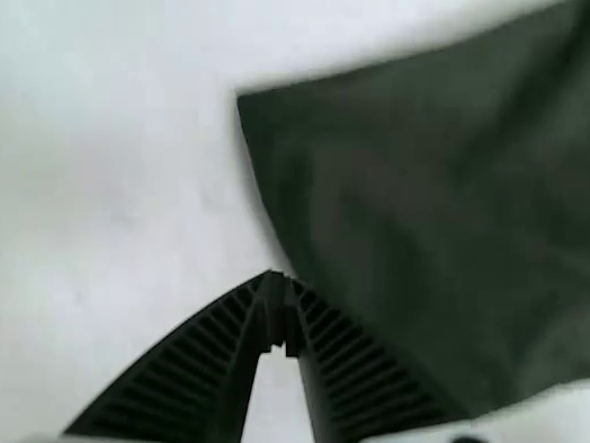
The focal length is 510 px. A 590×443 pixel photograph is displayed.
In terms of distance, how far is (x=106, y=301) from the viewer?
221mm

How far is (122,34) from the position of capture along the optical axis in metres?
0.179

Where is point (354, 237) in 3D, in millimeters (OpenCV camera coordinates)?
(25, 7, 212)

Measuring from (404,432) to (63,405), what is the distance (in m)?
0.210

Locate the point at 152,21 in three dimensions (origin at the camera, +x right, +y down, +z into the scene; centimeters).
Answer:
(-4.9, -6.9, 17.7)

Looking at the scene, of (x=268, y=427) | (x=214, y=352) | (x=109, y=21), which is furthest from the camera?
(x=268, y=427)

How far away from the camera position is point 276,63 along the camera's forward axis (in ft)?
0.594

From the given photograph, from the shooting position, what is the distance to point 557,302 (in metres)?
0.223

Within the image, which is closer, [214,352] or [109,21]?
[214,352]

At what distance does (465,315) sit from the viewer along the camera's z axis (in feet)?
0.730

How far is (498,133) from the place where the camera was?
0.203 m

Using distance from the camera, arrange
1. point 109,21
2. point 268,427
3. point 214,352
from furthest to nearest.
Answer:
point 268,427 → point 109,21 → point 214,352

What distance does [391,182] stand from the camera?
207 mm

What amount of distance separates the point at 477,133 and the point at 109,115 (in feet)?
0.466

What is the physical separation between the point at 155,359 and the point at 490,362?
175mm

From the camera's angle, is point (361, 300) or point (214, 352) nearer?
point (214, 352)

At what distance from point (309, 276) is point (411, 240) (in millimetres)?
45

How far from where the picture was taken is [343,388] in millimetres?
92

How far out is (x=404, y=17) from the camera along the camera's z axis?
0.573 ft

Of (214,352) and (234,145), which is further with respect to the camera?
(234,145)

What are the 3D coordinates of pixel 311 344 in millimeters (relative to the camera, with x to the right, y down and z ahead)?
(3, 25, 105)

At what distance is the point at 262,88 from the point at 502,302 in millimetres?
136

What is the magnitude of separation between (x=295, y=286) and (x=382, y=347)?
3.4 centimetres
